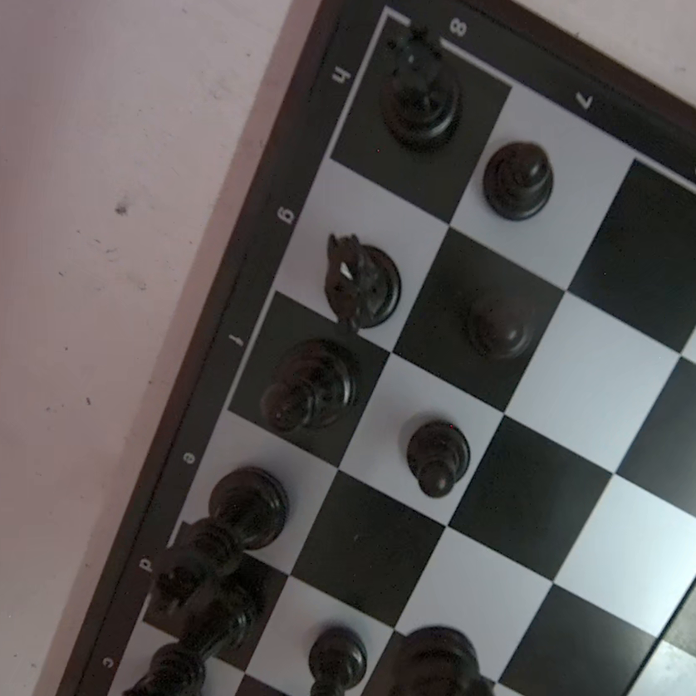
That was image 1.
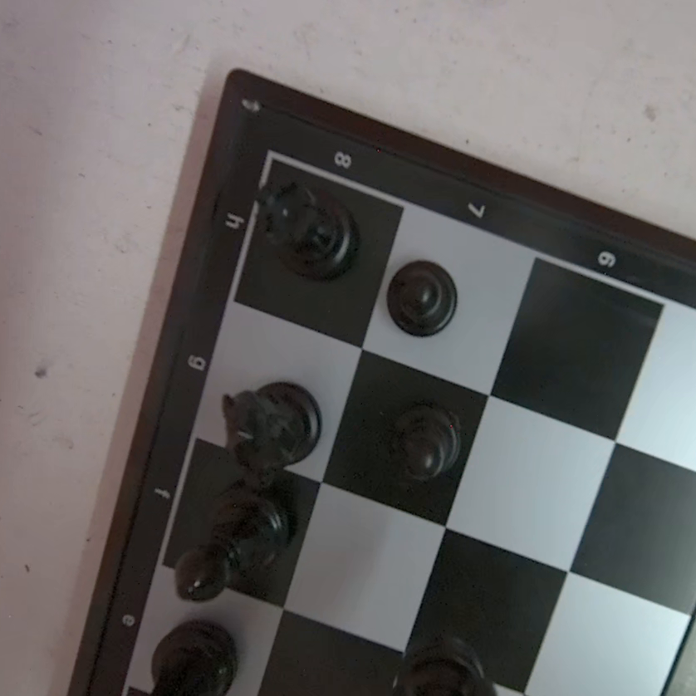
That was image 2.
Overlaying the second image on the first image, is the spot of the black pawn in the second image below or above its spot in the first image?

Below.

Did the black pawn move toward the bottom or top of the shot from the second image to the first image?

Top.

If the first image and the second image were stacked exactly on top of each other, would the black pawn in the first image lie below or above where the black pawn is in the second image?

Above.

